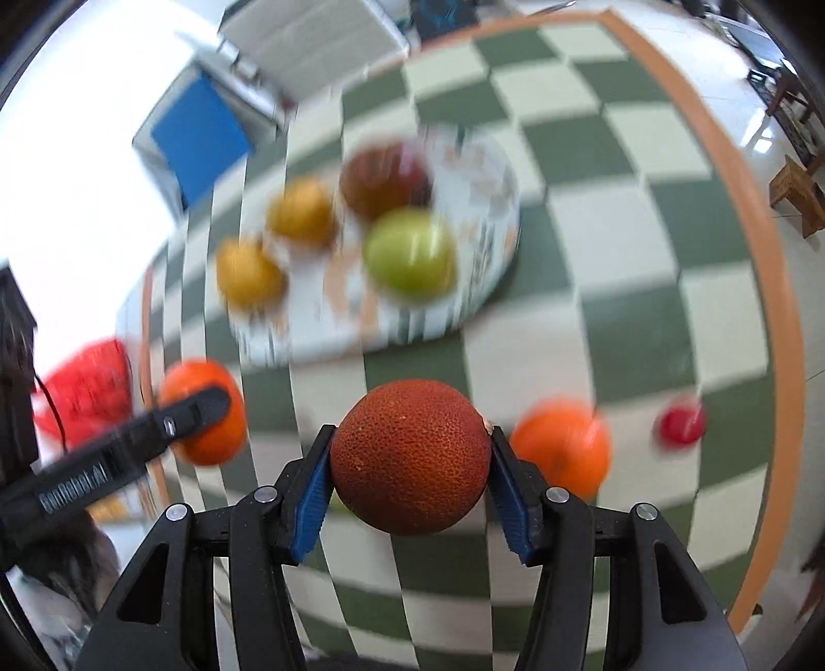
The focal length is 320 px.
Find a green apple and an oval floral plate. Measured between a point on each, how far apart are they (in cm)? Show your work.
Green apple: at (408, 250), depth ~ 16.9 cm
Oval floral plate: at (333, 310), depth ~ 24.7 cm
Gap in the image plane ~ 6.4 cm
Depth gap = 24.7 - 16.9 = 7.8 cm
Distance = sqrt(gap in the image plane**2 + depth gap**2) = sqrt(6.4**2 + 7.8**2) = 10.1 cm
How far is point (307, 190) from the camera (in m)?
0.211
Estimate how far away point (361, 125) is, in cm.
25.9
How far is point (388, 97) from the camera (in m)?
0.248
